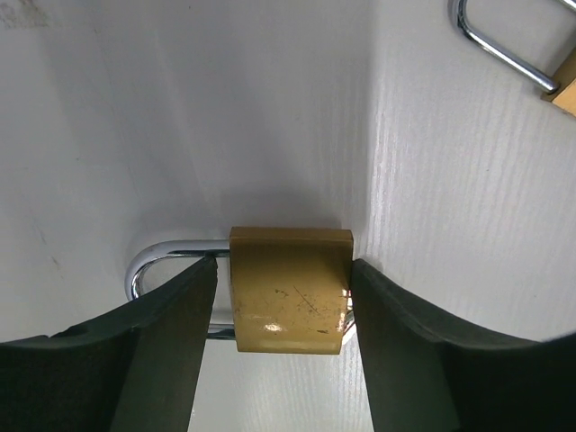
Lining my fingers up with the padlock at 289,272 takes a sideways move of 0.003 m to the right.
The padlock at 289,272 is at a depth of 0.143 m.
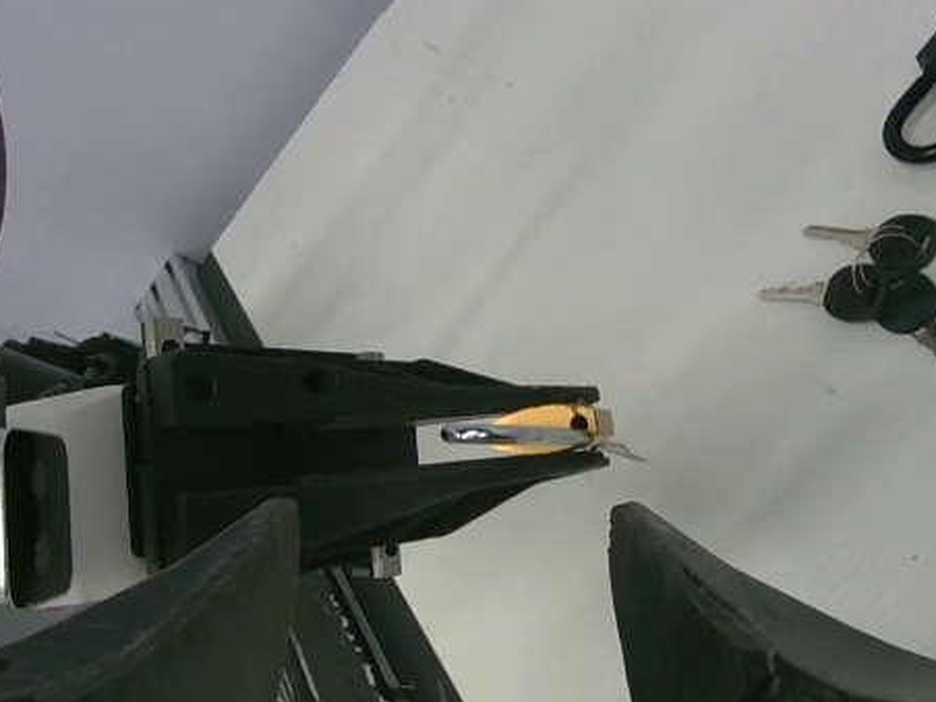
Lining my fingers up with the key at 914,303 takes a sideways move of 0.193 m to the right.
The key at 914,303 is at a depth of 0.341 m.
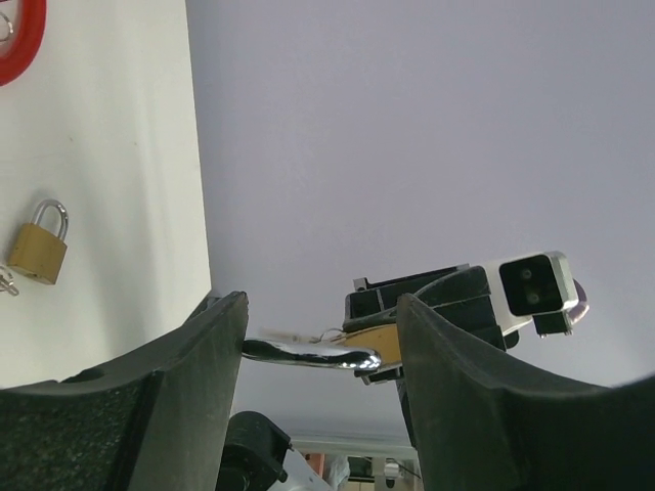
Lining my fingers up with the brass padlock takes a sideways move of 0.192 m to the left.
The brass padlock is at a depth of 0.265 m.
